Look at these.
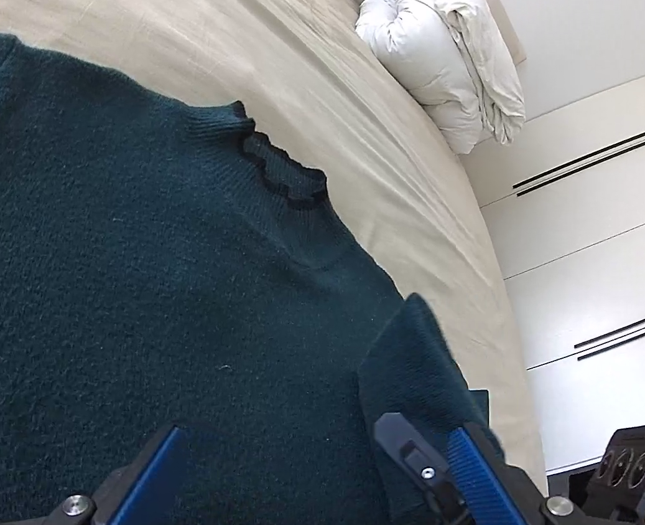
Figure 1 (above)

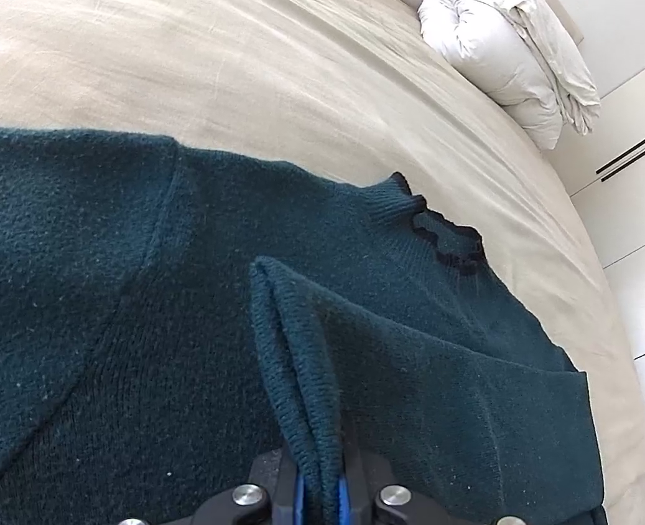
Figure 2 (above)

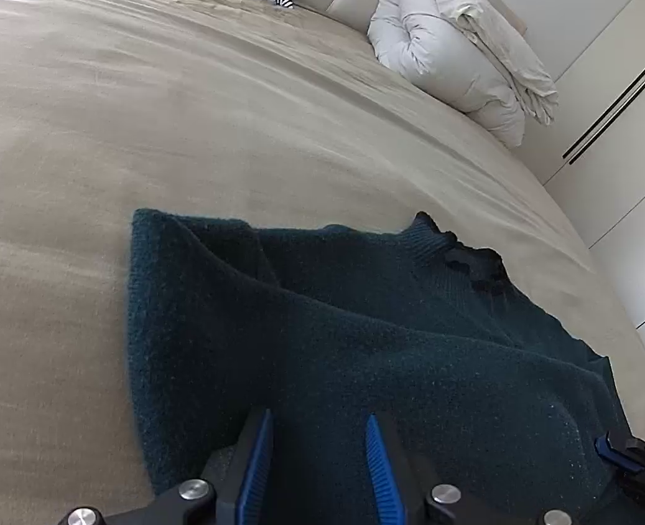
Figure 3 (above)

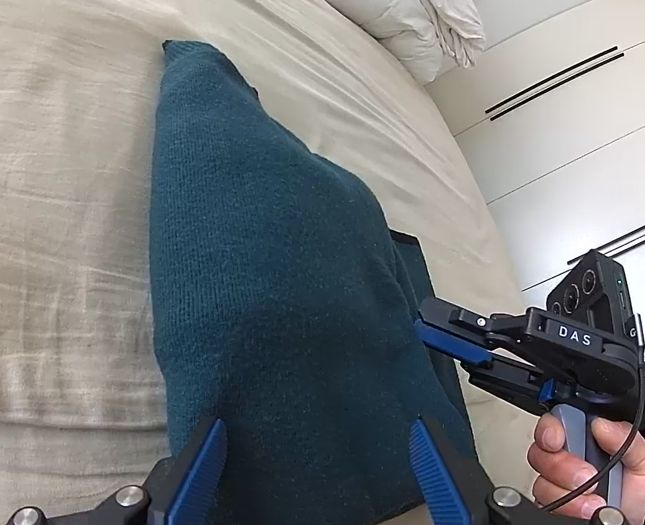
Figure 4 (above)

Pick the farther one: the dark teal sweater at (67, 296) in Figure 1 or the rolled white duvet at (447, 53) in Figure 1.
The rolled white duvet
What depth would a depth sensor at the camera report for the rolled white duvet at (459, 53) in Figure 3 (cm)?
101.5 cm
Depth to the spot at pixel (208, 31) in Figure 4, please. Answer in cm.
32.3 cm
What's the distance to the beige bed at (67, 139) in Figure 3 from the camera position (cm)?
15.7 cm
